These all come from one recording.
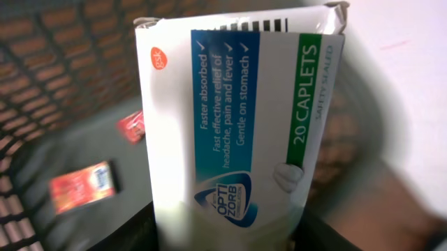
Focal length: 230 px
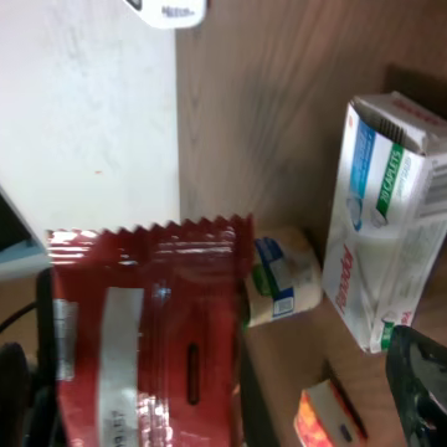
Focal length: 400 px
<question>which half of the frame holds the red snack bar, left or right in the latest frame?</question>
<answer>left</answer>
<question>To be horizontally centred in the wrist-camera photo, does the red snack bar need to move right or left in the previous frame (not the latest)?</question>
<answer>right</answer>
